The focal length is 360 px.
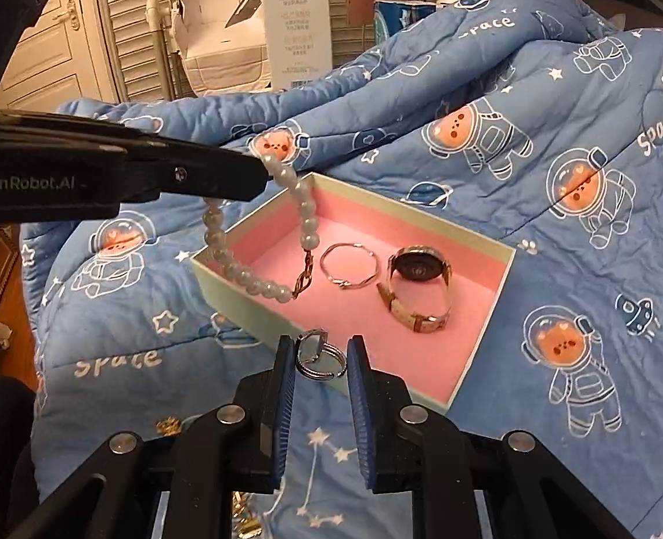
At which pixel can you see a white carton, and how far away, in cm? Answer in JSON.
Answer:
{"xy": [296, 24], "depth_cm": 50.2}

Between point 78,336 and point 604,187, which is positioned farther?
point 604,187

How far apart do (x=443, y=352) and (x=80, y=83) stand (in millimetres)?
2232

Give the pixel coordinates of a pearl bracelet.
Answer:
(227, 261)

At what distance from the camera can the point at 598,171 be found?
269mm

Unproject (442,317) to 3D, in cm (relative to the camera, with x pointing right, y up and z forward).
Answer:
(8.1, -3.5, 24.9)

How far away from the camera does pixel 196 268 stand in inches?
9.68

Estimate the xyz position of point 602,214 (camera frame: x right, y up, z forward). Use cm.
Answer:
(26.8, 5.1, 27.4)

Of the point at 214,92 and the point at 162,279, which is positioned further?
the point at 214,92

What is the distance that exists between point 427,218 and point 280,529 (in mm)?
249

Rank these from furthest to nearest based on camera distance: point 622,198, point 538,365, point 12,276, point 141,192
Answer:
point 12,276 → point 622,198 → point 538,365 → point 141,192

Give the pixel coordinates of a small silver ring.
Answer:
(313,357)

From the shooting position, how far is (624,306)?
253 mm

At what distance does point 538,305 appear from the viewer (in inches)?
10.51

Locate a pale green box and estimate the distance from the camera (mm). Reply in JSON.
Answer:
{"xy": [238, 302], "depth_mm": 232}

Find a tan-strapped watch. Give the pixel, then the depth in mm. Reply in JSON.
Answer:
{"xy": [417, 285], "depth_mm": 289}

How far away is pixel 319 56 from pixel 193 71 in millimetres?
717

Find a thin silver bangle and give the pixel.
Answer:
(349, 264)

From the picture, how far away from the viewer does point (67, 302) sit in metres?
0.26

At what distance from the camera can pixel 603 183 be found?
0.27 m

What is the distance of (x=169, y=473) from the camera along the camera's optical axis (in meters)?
0.07

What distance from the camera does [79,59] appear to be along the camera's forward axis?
1367mm

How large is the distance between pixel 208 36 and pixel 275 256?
1161 mm
